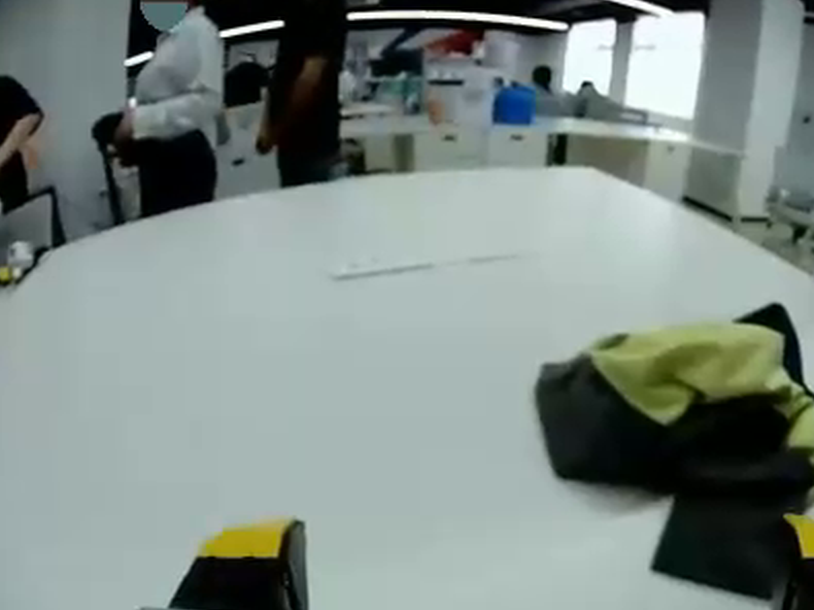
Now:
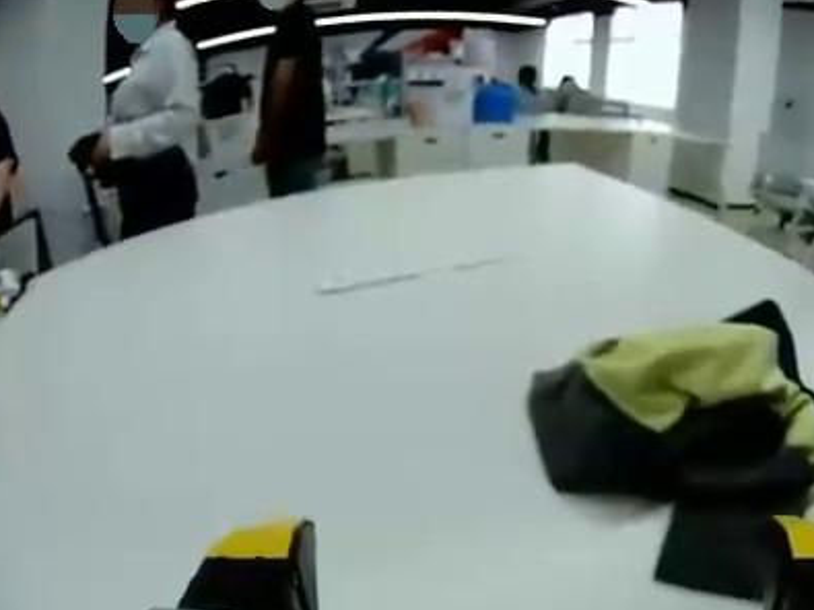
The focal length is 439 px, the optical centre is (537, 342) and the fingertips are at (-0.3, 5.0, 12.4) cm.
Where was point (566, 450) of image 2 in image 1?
[572, 439]
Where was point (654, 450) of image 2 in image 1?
[659, 442]
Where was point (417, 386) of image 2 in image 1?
[426, 373]
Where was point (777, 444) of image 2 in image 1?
[780, 442]
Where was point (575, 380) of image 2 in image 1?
[583, 371]
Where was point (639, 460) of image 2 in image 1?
[644, 452]
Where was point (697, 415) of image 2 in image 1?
[702, 410]
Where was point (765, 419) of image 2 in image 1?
[769, 417]
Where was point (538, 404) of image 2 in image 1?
[545, 394]
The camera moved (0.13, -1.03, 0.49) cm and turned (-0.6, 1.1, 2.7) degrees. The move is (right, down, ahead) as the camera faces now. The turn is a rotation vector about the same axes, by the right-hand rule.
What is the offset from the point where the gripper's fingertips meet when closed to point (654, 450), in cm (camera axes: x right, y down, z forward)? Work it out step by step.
Match in image 1: (659, 442)
Lens distortion: small
Without the rotation = (659, 442) rotated by (0.6, -1.1, -2.7) degrees = (654, 431)
Shift in y = 431 − 450 = -19 px
Pixels from centre = 431 − 342 = 89 px
Depth = (focal length × move down − pixels from centre × move ahead) / shift = (439 × (-1.03) − 89 × 0.49) / (-19) = (-452.17 − 43.61) / (-19) = -495.78 / (-19) = 26.1 cm
Right of the camera ≈ 7.3 cm
Down from the camera ≈ 6.7 cm
Offset = (right, down, depth) − fingertips = (7.3, 6.7, 26.1) − (-0.3, 5.0, 12.4) = (7.6, 1.7, 13.7) cm
Would the fingertips close on that exact spot? no
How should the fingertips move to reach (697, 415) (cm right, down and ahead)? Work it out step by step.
Match in image 1: (702, 410)
Lens distortion: small
Without the rotation = (702, 410) rotated by (0.6, -1.1, -2.7) degrees = (695, 397)
Shift in y = 397 − 415 = -18 px
Pixels from centre = 397 − 342 = 55 px
Depth = (focal length × move down − pixels from centre × move ahead) / shift = (439 × (-1.03) − 55 × 0.49) / (-18) = (-452.17 − 26.95) / (-18) = -479.12 / (-18) = 26.6 cm
Right of the camera ≈ 10.3 cm
Down from the camera ≈ 4.7 cm
Offset = (right, down, depth) − fingertips = (10.3, 4.7, 26.6) − (-0.3, 5.0, 12.4) = (10.6, -0.3, 14.2) cm
Would the fingertips close on that exact spot? no
